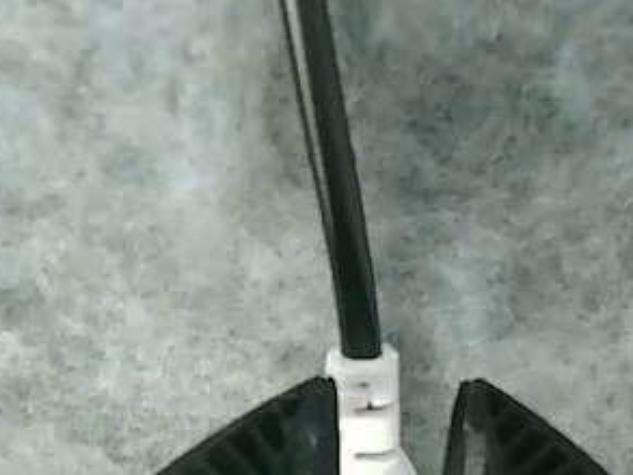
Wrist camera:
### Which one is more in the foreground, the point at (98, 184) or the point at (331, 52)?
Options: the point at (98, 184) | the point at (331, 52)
the point at (331, 52)

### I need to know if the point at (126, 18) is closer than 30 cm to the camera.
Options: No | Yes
Yes

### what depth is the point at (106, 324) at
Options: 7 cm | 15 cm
15 cm

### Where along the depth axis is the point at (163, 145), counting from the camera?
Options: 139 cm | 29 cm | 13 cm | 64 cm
13 cm

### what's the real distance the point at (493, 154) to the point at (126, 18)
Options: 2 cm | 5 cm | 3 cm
5 cm

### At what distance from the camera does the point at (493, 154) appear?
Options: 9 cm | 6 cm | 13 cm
13 cm

